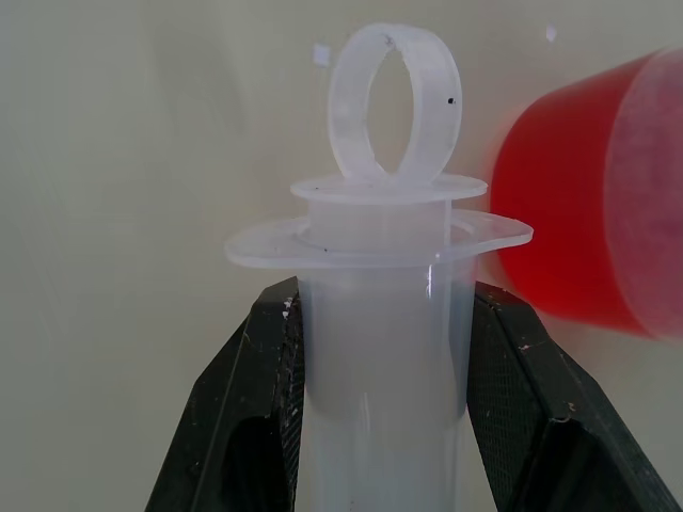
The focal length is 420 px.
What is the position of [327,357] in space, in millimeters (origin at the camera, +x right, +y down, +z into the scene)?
(-3, 20, 85)

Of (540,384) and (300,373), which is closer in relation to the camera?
(540,384)

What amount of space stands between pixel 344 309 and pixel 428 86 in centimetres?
4.3

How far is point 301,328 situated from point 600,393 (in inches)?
2.12

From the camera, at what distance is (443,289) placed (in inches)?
3.05

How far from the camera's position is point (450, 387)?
0.083 metres

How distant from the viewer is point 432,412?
0.083 meters

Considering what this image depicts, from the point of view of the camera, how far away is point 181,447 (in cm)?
5.9

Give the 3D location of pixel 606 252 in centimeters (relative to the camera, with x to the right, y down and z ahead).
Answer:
(6.5, -0.1, 10.2)

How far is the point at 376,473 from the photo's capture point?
0.087 m

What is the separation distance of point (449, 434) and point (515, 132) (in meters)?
0.097

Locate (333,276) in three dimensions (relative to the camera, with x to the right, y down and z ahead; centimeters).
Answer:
(-0.1, 0.4, 8.0)

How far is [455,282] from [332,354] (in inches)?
1.10

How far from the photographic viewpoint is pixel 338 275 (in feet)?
0.260

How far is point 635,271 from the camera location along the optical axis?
3.95 inches

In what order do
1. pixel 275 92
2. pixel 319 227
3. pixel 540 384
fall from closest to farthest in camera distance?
1. pixel 540 384
2. pixel 319 227
3. pixel 275 92

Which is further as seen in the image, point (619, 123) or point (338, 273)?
point (619, 123)

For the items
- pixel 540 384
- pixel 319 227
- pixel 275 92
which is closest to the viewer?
pixel 540 384

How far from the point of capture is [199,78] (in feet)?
0.354

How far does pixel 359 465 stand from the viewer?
0.288 feet

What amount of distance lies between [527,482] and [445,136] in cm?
5.8

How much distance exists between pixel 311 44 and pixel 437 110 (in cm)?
6.0

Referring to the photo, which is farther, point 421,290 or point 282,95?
point 282,95
